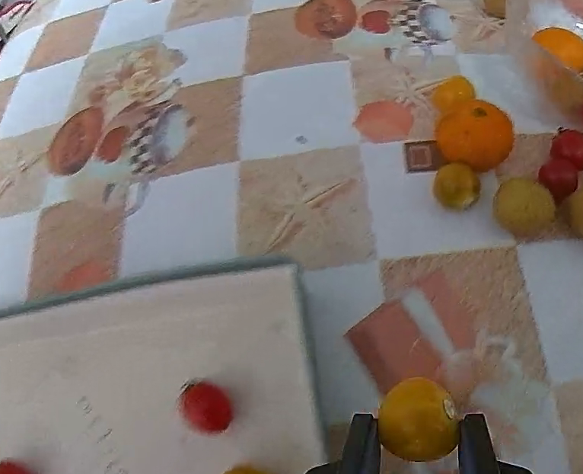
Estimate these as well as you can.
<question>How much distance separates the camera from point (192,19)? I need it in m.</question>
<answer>0.314</answer>
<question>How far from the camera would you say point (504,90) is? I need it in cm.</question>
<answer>24.2</answer>
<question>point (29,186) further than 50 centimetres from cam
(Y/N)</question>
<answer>N</answer>
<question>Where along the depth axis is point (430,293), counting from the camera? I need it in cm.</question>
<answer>19.3</answer>
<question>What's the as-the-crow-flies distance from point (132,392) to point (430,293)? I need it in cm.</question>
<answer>13.7</answer>
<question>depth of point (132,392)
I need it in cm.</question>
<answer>19.0</answer>
